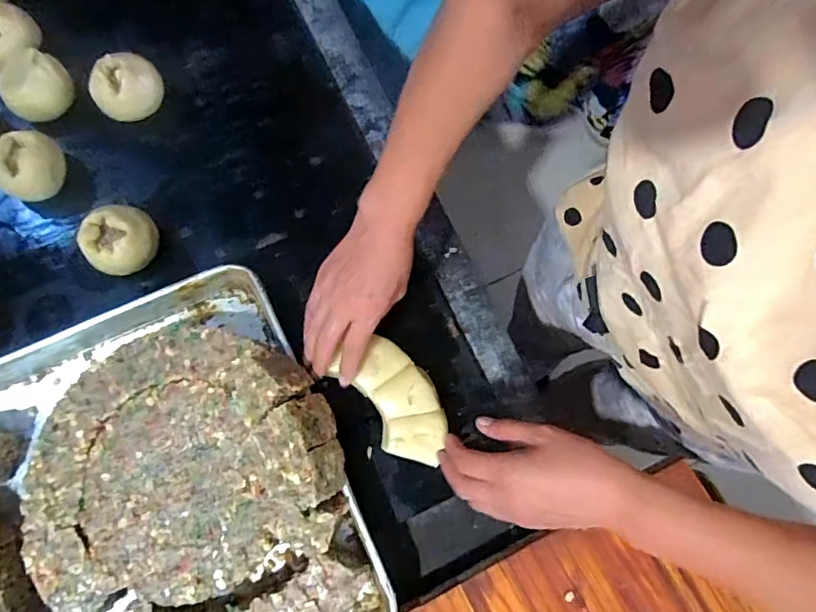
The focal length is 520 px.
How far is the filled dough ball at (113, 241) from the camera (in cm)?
58.4
